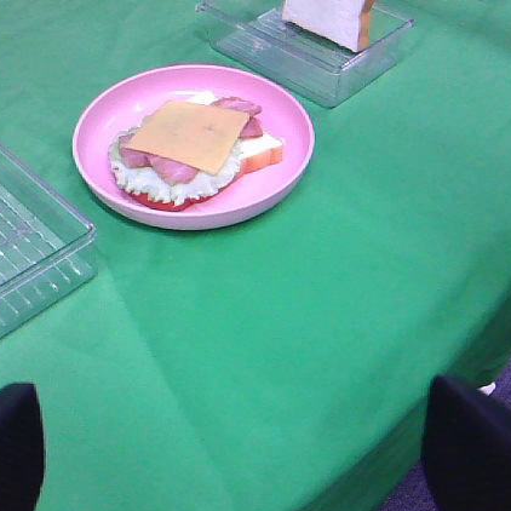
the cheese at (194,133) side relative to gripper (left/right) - Left.
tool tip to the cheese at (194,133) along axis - 42.3 cm.
